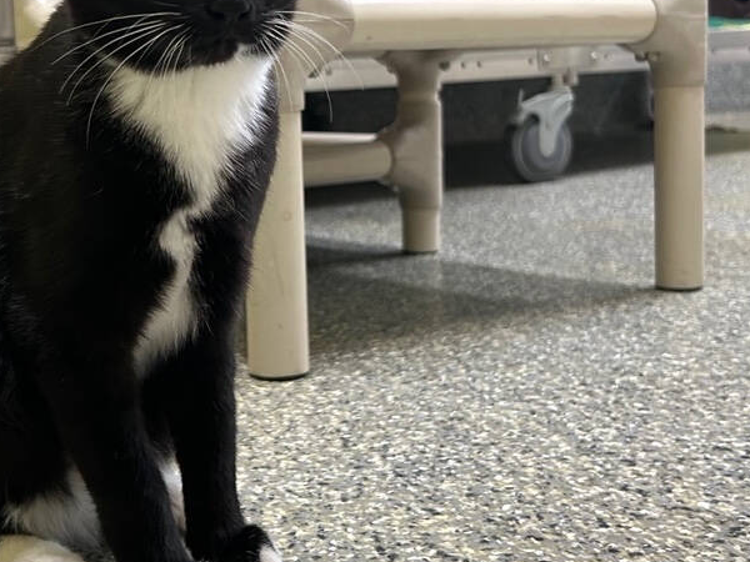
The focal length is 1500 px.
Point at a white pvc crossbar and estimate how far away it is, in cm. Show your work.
Position in the image: (494, 21)
Edges: (324, 31), (654, 18)
Size in the image = sqrt((654 - 324)**2 + (31 - 18)**2) = 330 px
Physical size ~ 24.5 cm
Depth = focal length * physical size / size in the image = 1500 * 24.5 / 330 = 111.4 cm
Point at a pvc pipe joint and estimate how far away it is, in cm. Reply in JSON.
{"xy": [676, 16], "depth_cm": 121.7}
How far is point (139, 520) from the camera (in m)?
0.73
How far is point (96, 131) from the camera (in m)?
0.75
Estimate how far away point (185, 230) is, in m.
0.76
